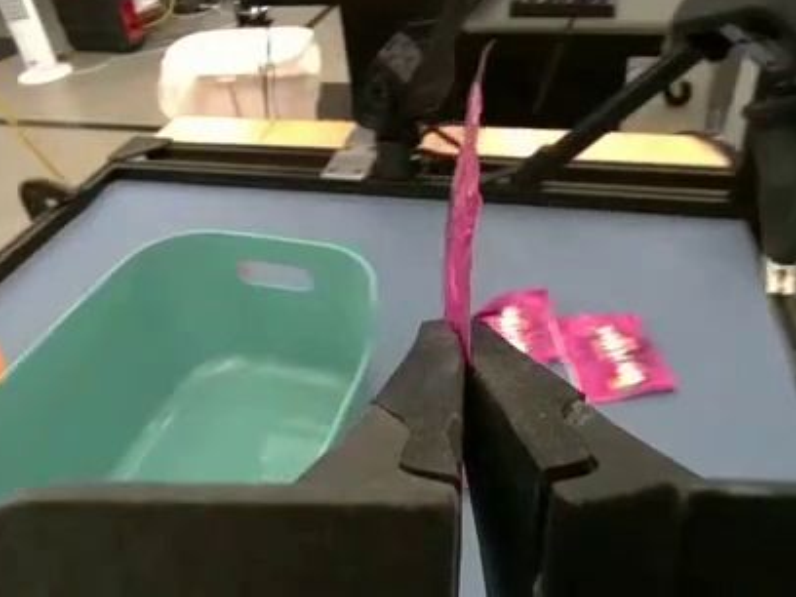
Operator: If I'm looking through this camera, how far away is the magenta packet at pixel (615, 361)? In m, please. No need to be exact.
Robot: 0.49 metres
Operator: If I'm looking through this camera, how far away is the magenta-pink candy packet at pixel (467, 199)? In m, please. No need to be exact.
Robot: 0.12 metres
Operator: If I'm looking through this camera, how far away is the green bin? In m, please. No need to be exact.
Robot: 0.50 metres
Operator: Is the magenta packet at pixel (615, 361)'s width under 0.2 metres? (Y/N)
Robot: Y
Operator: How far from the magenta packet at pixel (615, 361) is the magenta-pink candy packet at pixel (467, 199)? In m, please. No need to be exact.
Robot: 0.41 metres
